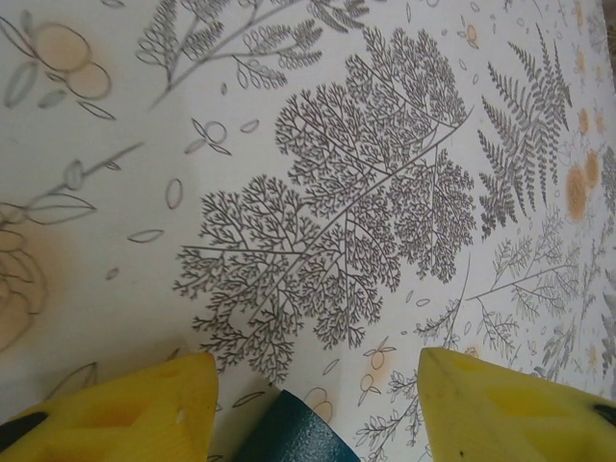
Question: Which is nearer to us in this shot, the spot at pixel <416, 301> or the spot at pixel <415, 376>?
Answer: It's the spot at pixel <415, 376>.

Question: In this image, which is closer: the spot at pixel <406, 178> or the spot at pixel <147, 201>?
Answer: It looks like the spot at pixel <147, 201> is nearer.

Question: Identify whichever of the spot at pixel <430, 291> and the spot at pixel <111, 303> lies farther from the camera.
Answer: The spot at pixel <430, 291> sits farther back.

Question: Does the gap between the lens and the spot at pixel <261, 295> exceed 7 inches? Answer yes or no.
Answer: no

